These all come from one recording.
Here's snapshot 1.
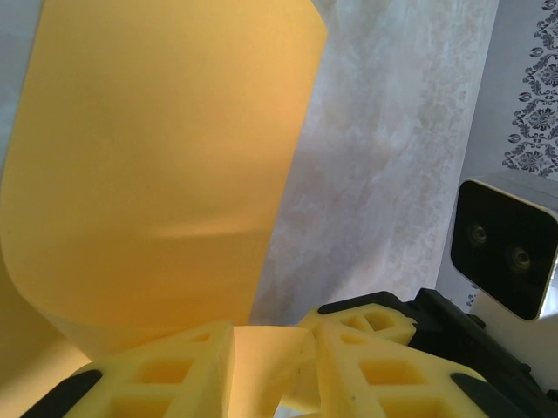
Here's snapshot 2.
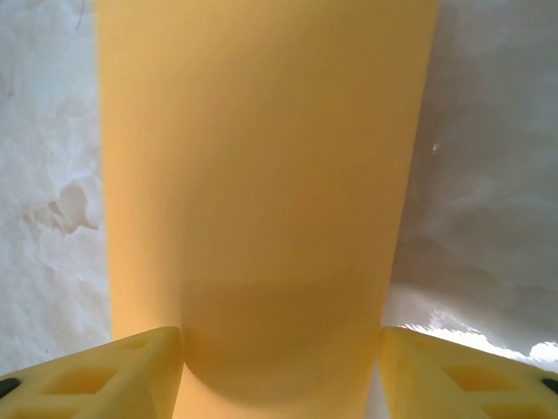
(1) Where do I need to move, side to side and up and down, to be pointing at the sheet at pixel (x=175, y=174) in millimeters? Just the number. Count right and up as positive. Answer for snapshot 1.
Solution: -31, +36
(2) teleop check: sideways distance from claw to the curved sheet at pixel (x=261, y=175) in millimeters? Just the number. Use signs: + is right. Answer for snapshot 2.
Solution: -5
